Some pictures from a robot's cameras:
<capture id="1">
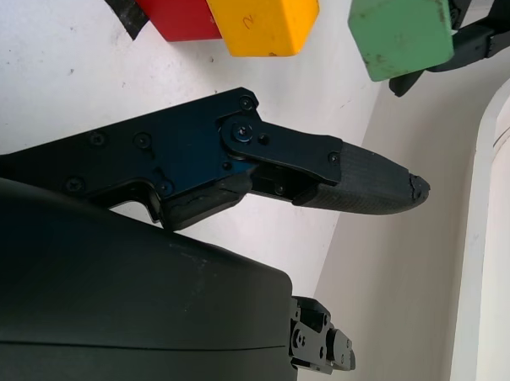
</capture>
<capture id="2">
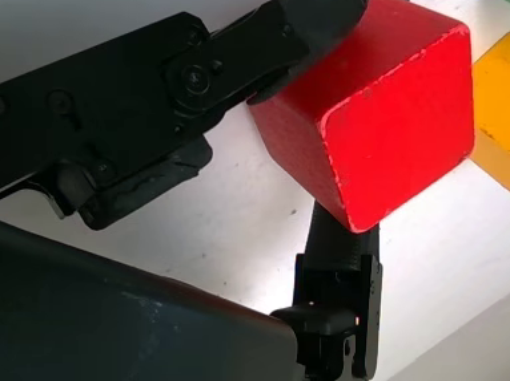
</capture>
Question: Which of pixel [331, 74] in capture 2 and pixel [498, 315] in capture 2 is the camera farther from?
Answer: pixel [498, 315] in capture 2

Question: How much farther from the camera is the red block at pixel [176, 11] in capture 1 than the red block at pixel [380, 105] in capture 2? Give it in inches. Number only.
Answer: 2.9

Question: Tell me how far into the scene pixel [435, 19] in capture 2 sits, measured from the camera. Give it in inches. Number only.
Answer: 4.9

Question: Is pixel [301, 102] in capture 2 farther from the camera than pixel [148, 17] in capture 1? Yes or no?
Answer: No

